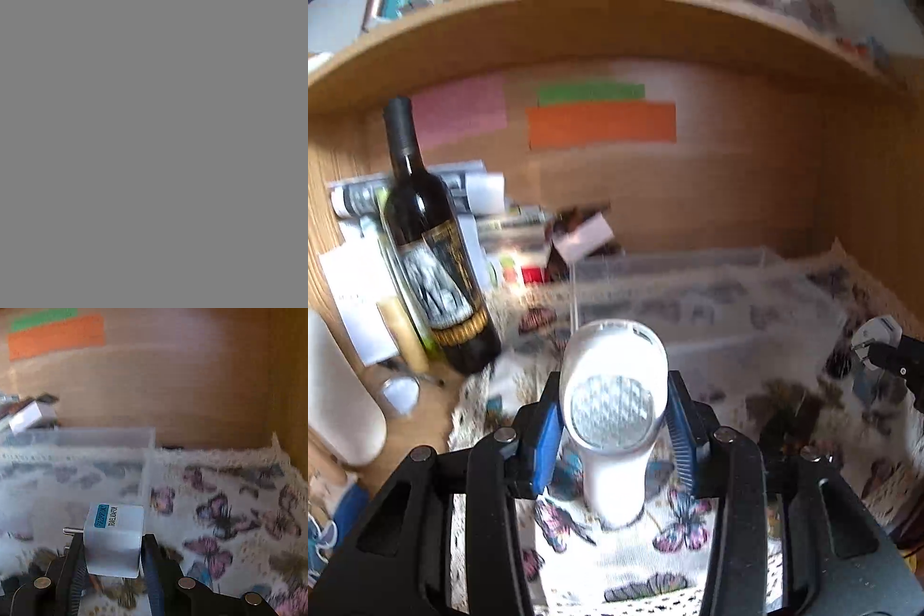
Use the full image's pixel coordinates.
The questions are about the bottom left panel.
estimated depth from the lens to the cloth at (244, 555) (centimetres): 20.5
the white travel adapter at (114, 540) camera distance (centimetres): 10.1
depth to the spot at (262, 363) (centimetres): 36.4
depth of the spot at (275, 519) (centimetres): 25.1
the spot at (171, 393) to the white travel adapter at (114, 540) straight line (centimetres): 35.1
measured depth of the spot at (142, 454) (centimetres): 38.2
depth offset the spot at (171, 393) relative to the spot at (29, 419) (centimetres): 5.5
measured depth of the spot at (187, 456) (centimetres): 38.0
